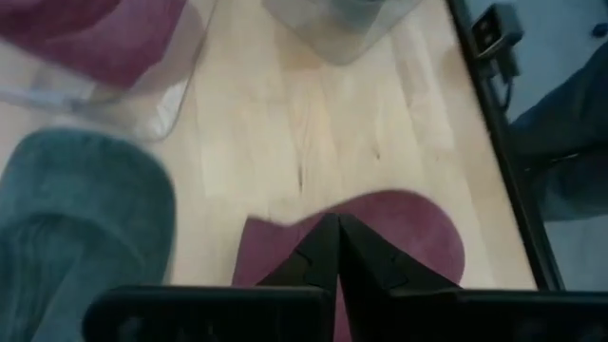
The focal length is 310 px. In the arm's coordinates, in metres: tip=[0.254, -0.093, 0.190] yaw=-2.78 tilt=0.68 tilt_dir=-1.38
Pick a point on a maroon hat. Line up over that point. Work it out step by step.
Maroon hat: at (284, 237)
Where the gripper would land: (290, 258)
Gap right in the picture ≈ -0.007 m
Gap up in the picture ≈ 0.019 m
Picture right, in the arm's axes = (cos(yaw), sin(yaw)) = (cos(-2.78), sin(-2.78)) = (-0.935, -0.354)
Picture up, in the arm's axes = (-sin(yaw), cos(yaw)) = (0.354, -0.935)
Move = gap right * picture right + gap up * picture up = -0.007 * (-0.935, -0.354) + 0.019 * (0.354, -0.935) = (0.013, -0.015) m
New position = tip + move = (0.254, -0.093) + (0.013, -0.015) = (0.267, -0.108) m
Length of the move = sqrt(0.013^2 + (-0.015)^2) = 0.01985 m
Lined up already (within 0.02 m)? 0.01985 < 0.02, so yes
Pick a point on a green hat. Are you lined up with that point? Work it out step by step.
Green hat: at (77, 218)
Where the gripper would land: (290, 258)
Gap right in the picture ≈ -0.171 m
Gap up in the picture ≈ 0.025 m
Picture right, in the arm's axes = (cos(yaw), sin(yaw)) = (cos(-2.78), sin(-2.78)) = (-0.935, -0.354)
Picture up, in the arm's axes = (-sin(yaw), cos(yaw)) = (0.354, -0.935)
Move = gap right * picture right + gap up * picture up = -0.171 * (-0.935, -0.354) + 0.025 * (0.354, -0.935) = (0.169, 0.037) m
New position = tip + move = (0.254, -0.093) + (0.169, 0.037) = (0.423, -0.056) m
Length of the move = sqrt(0.169^2 + 0.037^2) = 0.173 m
Lined up (within 0.02 m)? 0.173 >= 0.02, so no
